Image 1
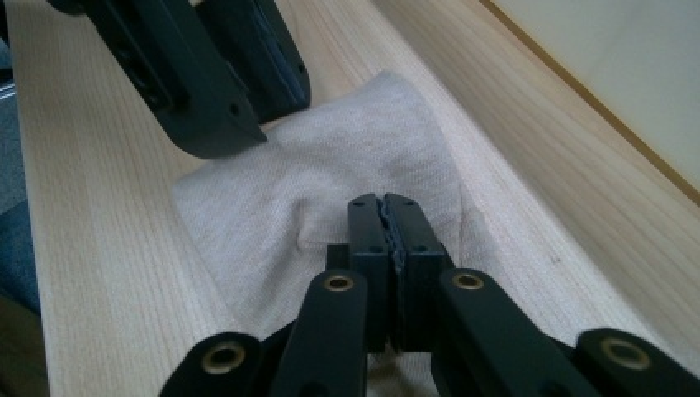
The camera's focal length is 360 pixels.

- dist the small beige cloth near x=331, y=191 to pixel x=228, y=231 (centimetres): 3
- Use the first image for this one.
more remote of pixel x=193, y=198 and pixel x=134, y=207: pixel x=134, y=207
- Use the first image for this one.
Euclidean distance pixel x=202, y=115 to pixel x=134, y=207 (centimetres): 7
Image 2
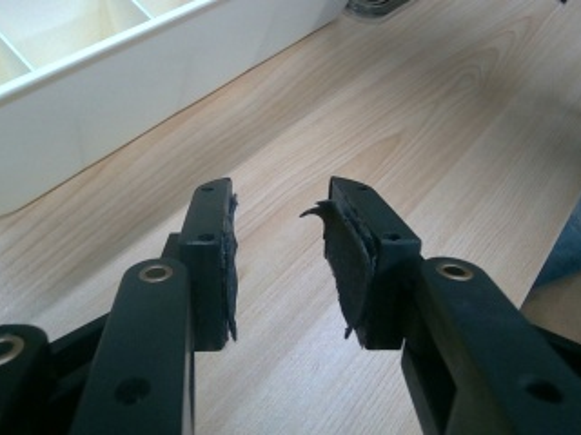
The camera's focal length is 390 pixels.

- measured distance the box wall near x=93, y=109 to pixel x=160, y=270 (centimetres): 10
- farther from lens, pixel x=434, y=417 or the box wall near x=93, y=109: box wall near x=93, y=109
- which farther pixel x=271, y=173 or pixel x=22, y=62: pixel x=271, y=173
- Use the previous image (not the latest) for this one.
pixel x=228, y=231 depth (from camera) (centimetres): 10
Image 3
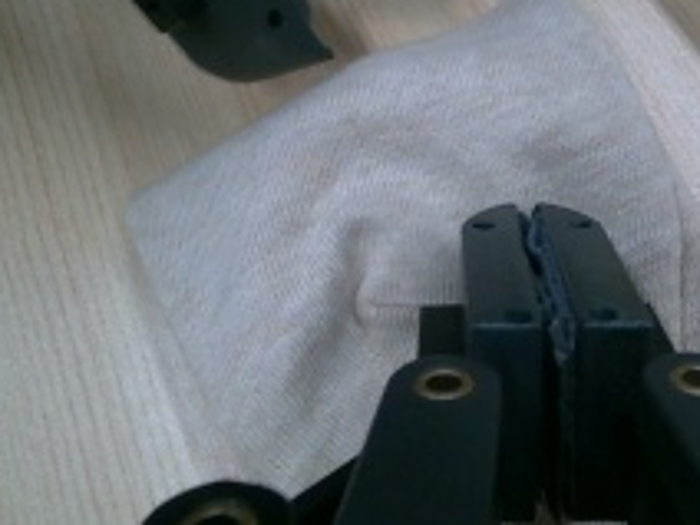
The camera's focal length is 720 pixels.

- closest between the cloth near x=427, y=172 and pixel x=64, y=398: cloth near x=427, y=172
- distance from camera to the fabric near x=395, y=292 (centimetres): 11
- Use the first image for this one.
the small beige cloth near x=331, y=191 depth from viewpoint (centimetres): 10
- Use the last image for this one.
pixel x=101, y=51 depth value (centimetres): 16
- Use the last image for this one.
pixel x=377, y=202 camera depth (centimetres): 11
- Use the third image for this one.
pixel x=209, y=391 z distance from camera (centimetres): 12
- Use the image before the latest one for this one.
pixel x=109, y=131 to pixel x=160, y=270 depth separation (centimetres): 9
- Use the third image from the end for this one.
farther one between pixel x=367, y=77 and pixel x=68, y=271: pixel x=367, y=77
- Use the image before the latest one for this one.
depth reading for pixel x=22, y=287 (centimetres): 15
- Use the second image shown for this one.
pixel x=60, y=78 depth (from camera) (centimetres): 12
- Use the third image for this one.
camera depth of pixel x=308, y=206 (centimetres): 11
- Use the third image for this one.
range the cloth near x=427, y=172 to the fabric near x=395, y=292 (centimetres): 2
